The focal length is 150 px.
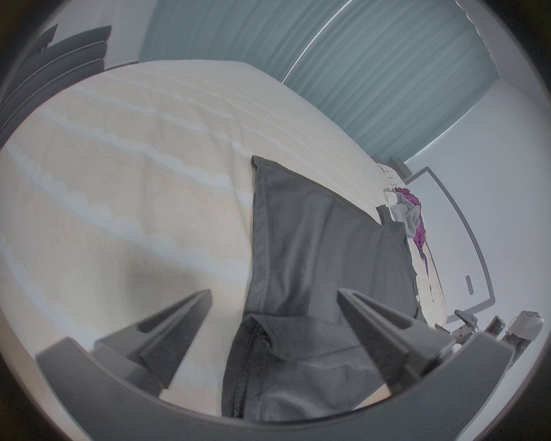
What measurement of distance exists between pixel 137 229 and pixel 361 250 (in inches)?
11.48

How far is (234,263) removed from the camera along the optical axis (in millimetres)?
116

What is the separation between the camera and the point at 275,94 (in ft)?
1.66

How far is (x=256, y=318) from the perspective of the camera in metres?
0.10

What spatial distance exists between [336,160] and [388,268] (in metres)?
0.33

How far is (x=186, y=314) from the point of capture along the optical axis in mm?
64

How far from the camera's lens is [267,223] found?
0.15 m

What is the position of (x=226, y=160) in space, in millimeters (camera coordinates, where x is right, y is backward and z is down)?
(-57, -164, -71)

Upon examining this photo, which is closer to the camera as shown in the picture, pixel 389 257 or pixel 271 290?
pixel 271 290

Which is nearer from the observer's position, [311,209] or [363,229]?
[311,209]

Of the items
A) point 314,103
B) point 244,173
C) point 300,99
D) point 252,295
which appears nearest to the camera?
point 252,295

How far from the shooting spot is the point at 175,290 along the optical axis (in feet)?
0.27

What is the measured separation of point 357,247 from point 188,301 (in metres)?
0.24

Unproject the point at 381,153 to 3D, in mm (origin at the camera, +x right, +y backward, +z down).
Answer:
(1317, -1503, -831)

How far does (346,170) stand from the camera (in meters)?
0.42

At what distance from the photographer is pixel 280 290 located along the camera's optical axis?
0.12m

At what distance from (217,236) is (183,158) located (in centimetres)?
9.3

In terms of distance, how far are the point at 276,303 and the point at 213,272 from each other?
55 mm

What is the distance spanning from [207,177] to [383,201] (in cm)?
66.7

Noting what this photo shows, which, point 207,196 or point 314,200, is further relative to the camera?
point 314,200

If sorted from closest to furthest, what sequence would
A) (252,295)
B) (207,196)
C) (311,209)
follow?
(252,295)
(207,196)
(311,209)

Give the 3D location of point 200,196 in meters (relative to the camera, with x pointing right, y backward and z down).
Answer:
(-0.067, -0.126, -0.022)

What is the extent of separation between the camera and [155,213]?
0.318 ft
